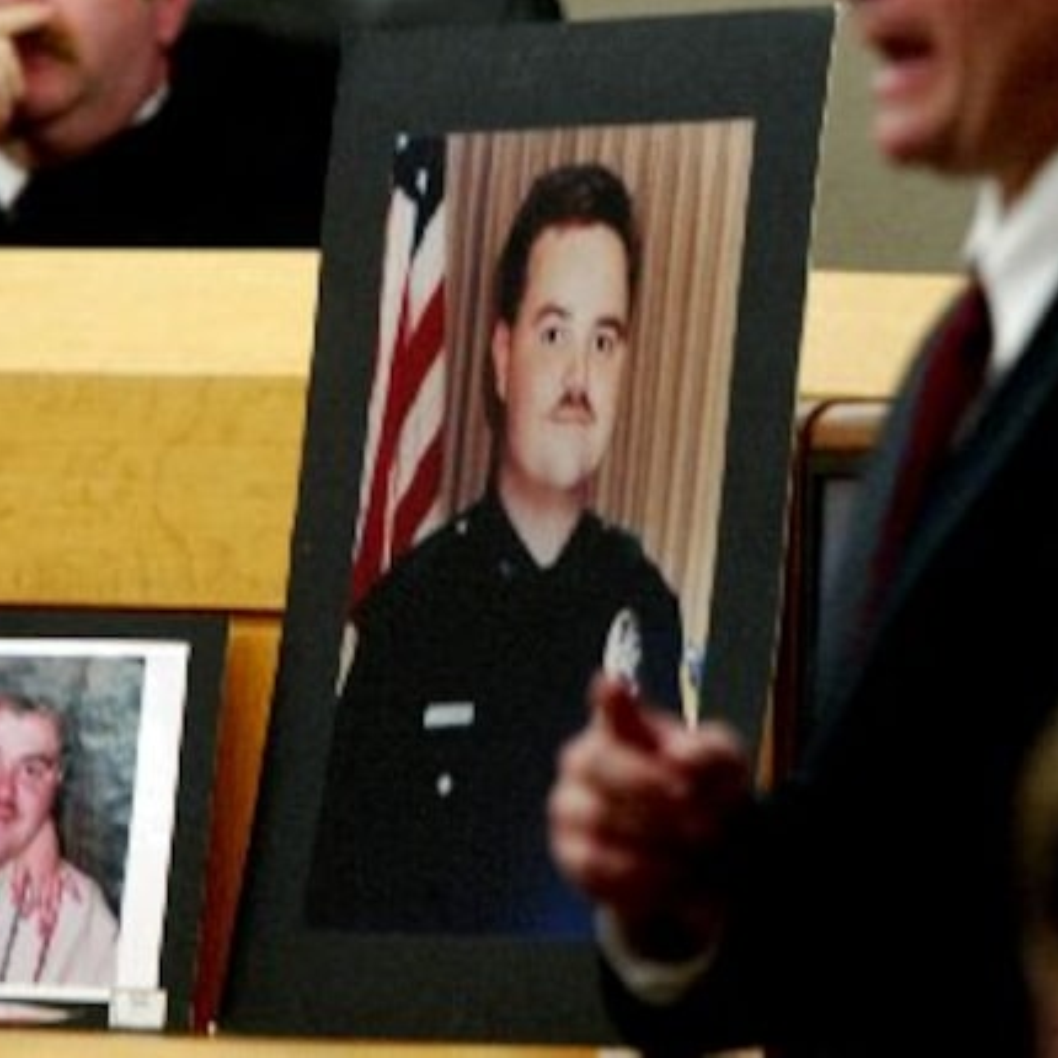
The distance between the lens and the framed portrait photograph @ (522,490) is 2.96 metres.
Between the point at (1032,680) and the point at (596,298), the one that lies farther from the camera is the point at (596,298).
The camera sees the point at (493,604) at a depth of 2.95 metres.
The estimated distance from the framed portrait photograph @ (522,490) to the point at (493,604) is 0.06 metres.
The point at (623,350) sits 2.94 metres from the camera.
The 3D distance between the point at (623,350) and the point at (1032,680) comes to 0.71 metres.
